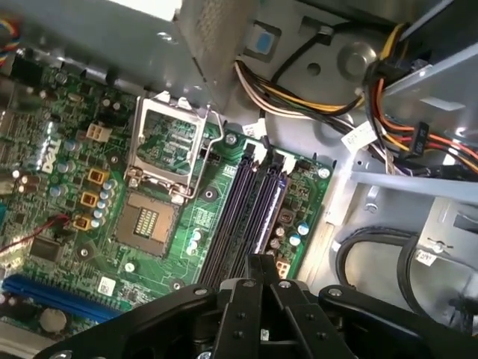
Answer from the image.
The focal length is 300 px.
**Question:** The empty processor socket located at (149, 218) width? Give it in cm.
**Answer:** around 4.2 cm

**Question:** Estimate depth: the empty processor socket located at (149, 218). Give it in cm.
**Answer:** around 22.0 cm

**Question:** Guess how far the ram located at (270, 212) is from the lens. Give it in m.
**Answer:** around 0.196 m

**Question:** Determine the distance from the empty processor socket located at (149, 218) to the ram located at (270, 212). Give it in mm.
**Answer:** around 91 mm

